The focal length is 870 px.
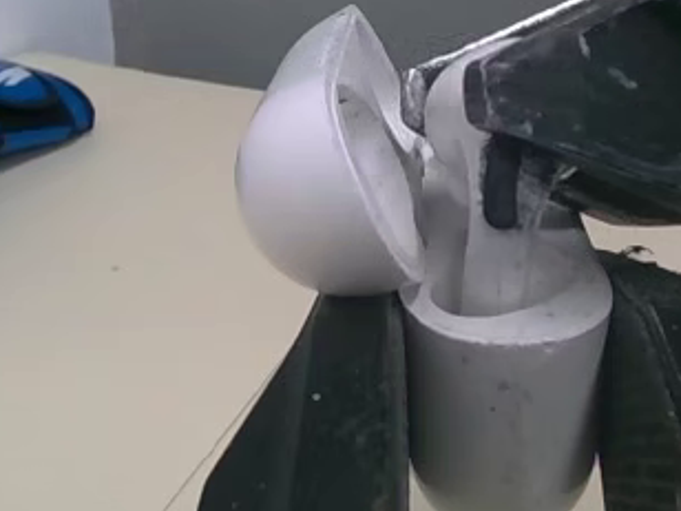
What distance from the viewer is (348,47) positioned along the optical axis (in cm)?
8.3

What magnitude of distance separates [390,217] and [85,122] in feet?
1.787

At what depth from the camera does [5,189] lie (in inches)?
20.41

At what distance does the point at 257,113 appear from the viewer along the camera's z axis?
0.079 metres

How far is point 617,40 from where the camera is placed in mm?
68

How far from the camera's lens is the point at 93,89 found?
68.7 cm

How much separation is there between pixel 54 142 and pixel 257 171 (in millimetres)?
529

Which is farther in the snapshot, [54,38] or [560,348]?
[54,38]

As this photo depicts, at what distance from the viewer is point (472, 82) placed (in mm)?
75

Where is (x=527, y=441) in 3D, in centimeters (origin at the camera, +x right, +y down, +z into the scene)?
(1.7, 1.7, 7.8)

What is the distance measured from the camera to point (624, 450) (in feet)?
0.239

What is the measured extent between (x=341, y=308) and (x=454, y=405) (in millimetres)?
13

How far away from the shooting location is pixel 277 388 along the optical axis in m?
0.072

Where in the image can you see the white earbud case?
(498, 421)

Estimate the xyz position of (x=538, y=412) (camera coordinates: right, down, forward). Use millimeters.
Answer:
(18, 14, 77)
